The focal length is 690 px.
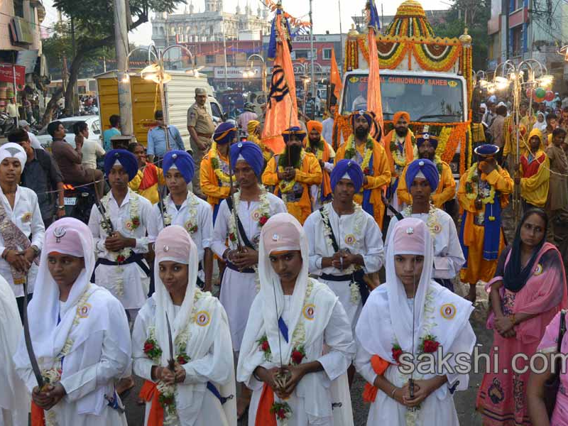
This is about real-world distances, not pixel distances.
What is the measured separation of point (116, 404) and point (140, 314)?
49 centimetres

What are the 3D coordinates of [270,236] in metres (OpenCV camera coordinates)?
(-0.08, 0.13, 3.78)

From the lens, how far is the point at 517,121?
35.6 ft

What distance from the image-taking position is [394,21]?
1250cm

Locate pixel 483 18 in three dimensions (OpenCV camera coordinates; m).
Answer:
(16.58, -16.11, 56.91)

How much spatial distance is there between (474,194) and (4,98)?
96.6 ft

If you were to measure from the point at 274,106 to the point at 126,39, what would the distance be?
9.32m

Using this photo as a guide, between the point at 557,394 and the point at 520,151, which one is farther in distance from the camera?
the point at 520,151

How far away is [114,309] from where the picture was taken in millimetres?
3712

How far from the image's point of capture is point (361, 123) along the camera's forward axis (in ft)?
28.3

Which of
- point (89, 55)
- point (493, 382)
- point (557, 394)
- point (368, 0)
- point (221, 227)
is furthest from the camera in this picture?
point (89, 55)

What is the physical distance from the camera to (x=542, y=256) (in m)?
4.42

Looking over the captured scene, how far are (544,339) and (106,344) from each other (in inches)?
86.6

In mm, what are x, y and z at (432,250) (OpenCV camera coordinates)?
(790, 203, 3666)

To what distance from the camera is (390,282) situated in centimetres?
361

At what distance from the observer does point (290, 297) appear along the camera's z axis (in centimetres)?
375

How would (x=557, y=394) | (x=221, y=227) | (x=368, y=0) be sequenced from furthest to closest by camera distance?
(x=368, y=0) → (x=221, y=227) → (x=557, y=394)

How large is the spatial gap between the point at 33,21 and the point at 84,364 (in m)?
37.6

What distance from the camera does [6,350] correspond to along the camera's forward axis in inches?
157

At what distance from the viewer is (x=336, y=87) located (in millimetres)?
16231

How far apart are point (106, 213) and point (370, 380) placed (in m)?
3.13
